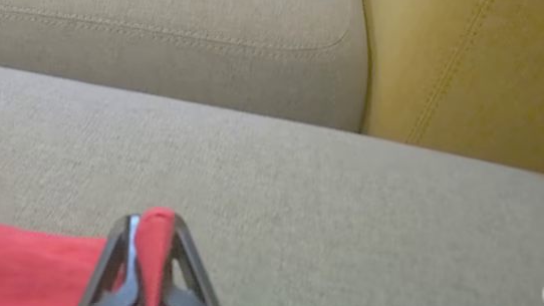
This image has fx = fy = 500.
Question: Need depth of the surface at (52, 31) from the camera.
1. 0.740 m
2. 0.430 m
Answer: 2

Question: camera to the surface at (469, 164) distance pls
1. 0.161 m
2. 0.324 m
Answer: 2

Question: What depth does the camera see the surface at (419, 71) at?
1. 0.442 m
2. 0.626 m
3. 0.885 m
4. 0.313 m
Answer: 1

Question: what depth is the surface at (188, 118) at
1. 1.354 m
2. 0.134 m
3. 0.626 m
4. 0.290 m
Answer: 4

Question: distance camera the surface at (97, 48)
1. 0.259 m
2. 0.434 m
Answer: 2

